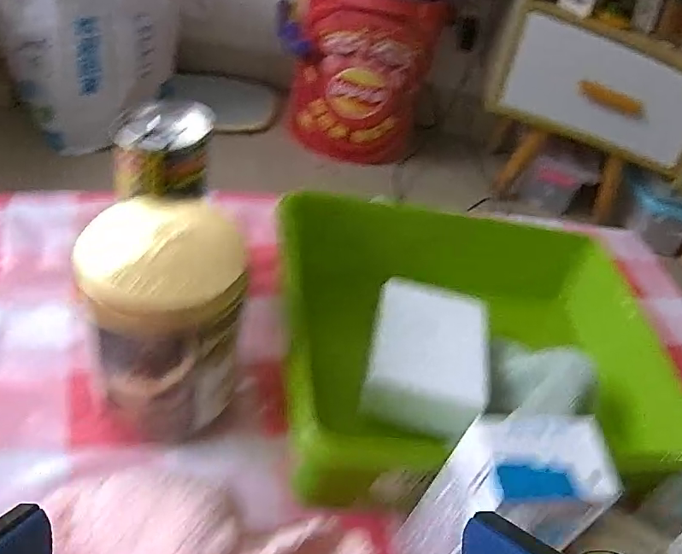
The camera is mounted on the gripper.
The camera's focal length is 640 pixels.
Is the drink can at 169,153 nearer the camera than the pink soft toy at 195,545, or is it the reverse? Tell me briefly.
The pink soft toy, I think.
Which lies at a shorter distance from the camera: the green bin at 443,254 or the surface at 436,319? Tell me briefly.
Closer: the surface at 436,319
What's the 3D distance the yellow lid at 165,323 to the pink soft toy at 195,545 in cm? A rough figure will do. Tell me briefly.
Close to 10 cm.
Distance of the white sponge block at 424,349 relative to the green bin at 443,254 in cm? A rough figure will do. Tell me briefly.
Roughly 11 cm in a straight line.
